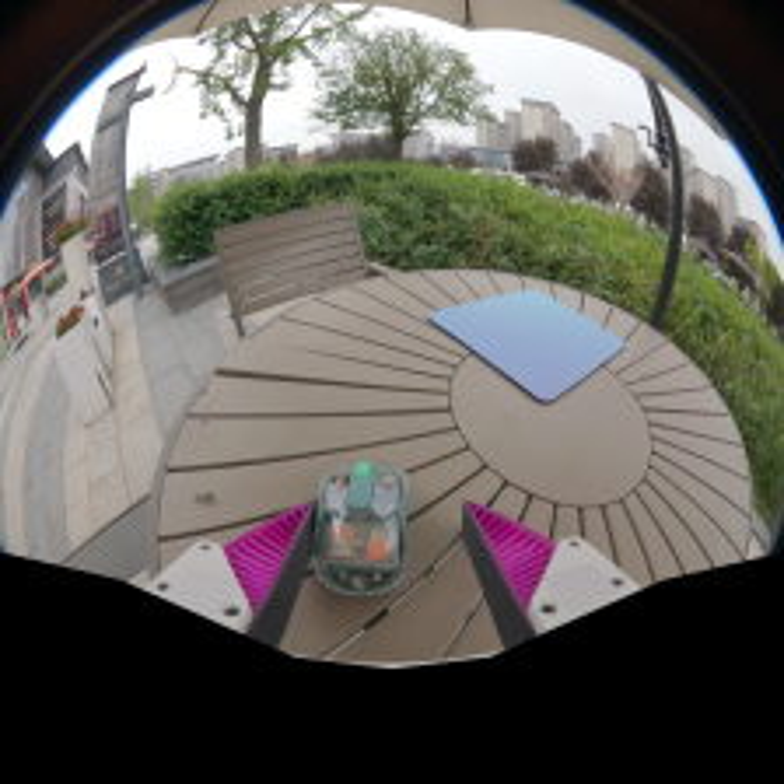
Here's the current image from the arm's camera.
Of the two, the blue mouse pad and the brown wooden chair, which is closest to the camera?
blue mouse pad
